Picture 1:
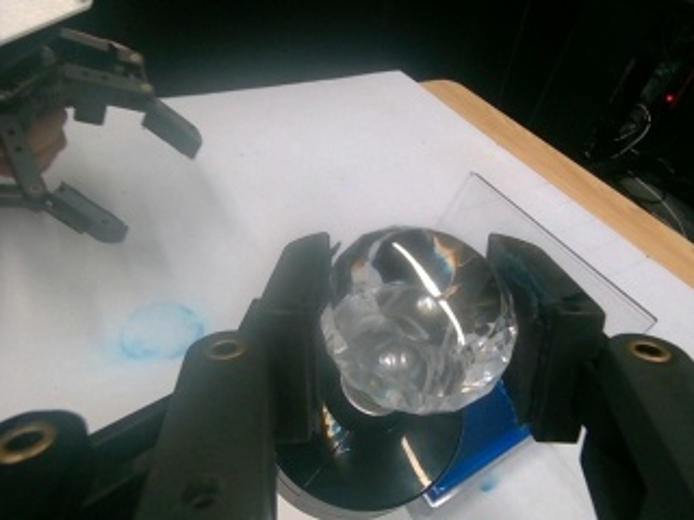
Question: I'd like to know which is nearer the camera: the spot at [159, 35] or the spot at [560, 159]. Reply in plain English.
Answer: The spot at [560, 159].

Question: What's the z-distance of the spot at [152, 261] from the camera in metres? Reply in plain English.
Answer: I'd estimate 0.338 m.

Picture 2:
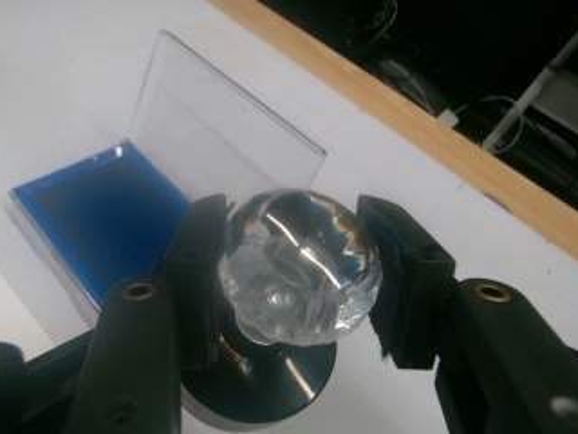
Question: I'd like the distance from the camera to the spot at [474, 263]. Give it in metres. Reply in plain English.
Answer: The depth is 0.308 m.

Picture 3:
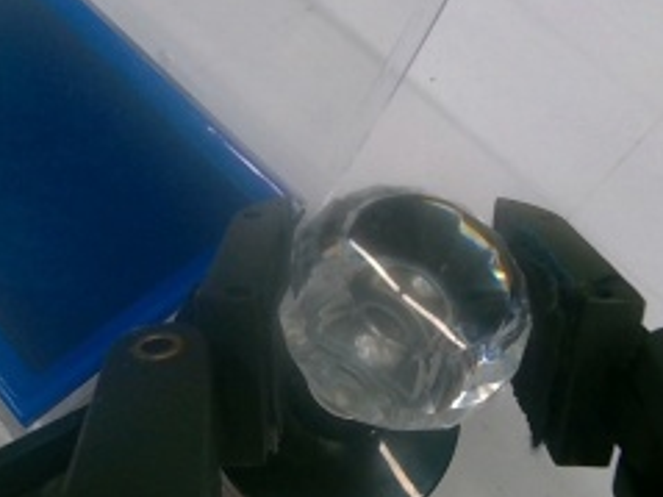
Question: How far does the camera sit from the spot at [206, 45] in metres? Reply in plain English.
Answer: The depth is 0.206 m.

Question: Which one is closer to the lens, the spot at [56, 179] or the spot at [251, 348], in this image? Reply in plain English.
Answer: The nearer one is the spot at [251, 348].

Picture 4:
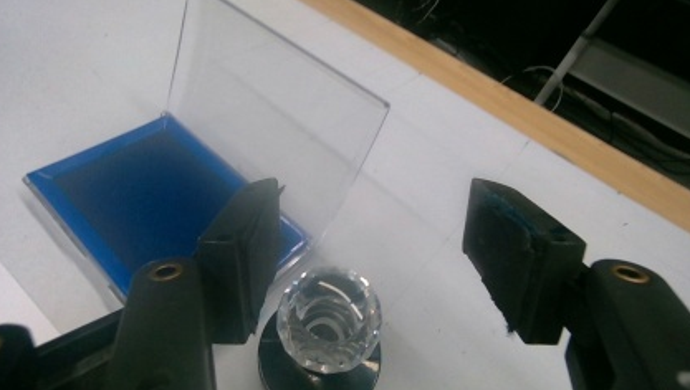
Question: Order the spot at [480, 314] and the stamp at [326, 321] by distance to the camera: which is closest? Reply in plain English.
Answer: Should be the stamp at [326, 321].

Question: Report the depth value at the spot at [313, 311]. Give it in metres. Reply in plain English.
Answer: Somewhere near 0.117 m.

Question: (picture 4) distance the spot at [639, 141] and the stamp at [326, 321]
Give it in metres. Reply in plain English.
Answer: Roughly 1.852 m in a straight line.

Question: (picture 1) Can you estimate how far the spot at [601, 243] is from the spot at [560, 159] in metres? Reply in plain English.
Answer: Roughly 0.179 m.

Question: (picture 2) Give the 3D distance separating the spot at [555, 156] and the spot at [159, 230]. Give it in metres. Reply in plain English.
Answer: Around 1.766 m.

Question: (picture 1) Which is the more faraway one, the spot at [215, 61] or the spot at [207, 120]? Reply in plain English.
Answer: The spot at [215, 61] is further.

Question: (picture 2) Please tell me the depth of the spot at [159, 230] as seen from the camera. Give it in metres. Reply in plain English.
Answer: I'd estimate 0.240 m.

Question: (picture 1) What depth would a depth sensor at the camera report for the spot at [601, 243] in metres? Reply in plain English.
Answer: It's roughly 0.411 m from the lens.

